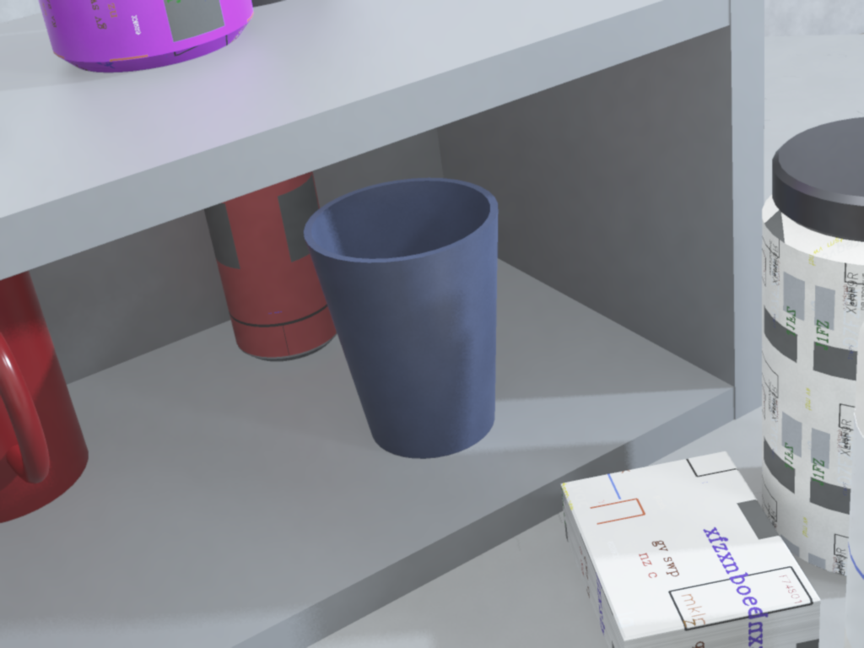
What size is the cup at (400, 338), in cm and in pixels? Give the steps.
Actual size ≈ 11.5 cm
Edges: (400, 180), (400, 456)
Apparent size = 456 - 180 = 276 px
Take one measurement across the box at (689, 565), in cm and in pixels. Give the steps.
Actual size ≈ 7.1 cm
Edges: (585, 586), (785, 546)
Apparent size = √((785 - 585)² + (586 - 546)²) = 204 px
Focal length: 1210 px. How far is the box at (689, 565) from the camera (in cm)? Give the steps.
Distance = focal length × actual size / apparent size = 1210 × 7.1 / 204 = 42.1 cm
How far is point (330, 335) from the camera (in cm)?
59.0
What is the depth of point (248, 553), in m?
0.463
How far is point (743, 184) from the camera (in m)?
0.475
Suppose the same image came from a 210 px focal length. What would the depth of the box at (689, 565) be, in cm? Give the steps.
Distance = focal length × actual size / apparent size = 210 × 7.1 / 204 = 7.3 cm
